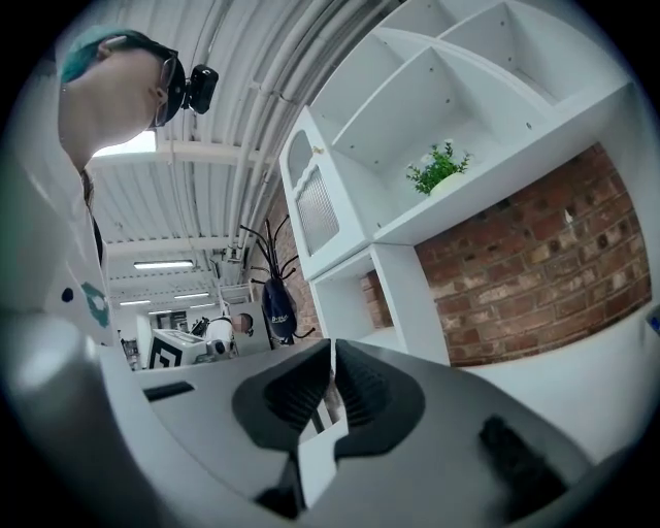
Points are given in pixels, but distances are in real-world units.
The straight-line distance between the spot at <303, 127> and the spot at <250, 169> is 142.8 cm.
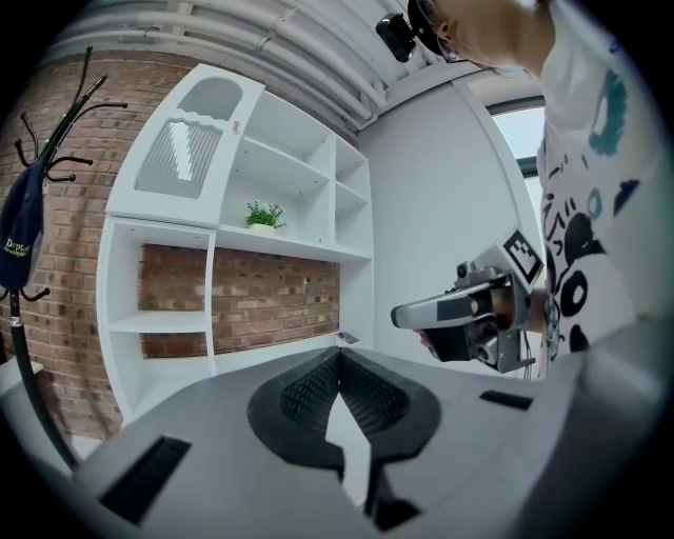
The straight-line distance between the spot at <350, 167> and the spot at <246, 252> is 82.4 cm.
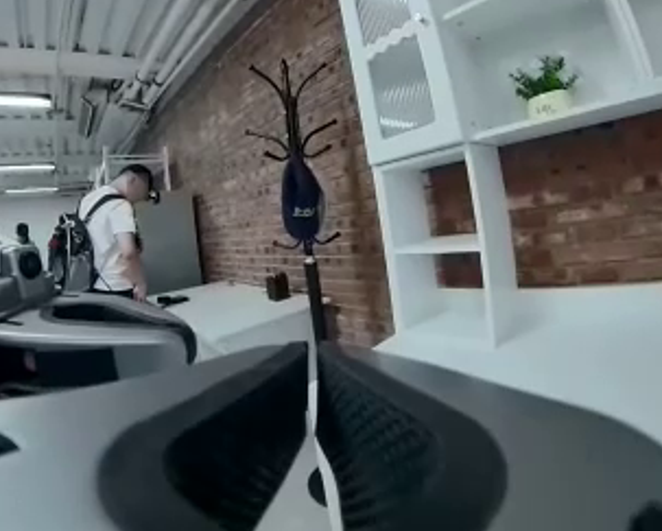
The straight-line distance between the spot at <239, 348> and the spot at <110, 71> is 298.7 cm.
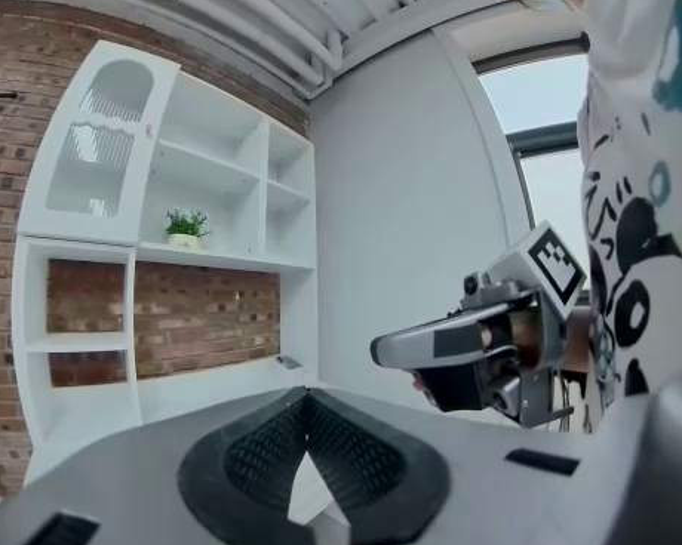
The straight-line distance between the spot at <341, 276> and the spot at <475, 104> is 114.9 cm.
